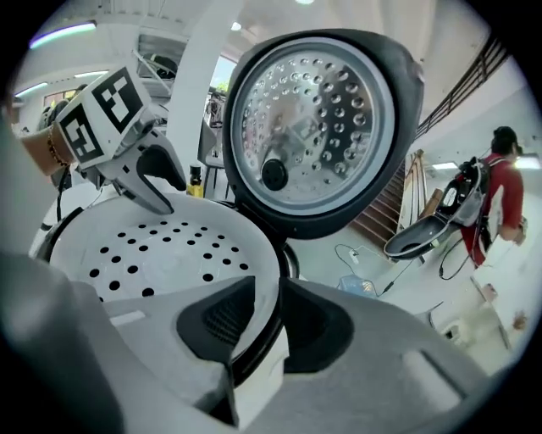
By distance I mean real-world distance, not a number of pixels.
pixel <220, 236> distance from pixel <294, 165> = 5.9 inches
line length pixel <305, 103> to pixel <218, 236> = 8.4 inches
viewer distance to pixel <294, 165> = 6.1 inches
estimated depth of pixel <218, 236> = 7.5 inches
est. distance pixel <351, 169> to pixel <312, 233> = 3.3 inches
